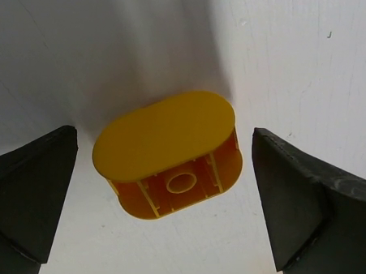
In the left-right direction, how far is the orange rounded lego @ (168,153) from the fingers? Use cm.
0.3 right

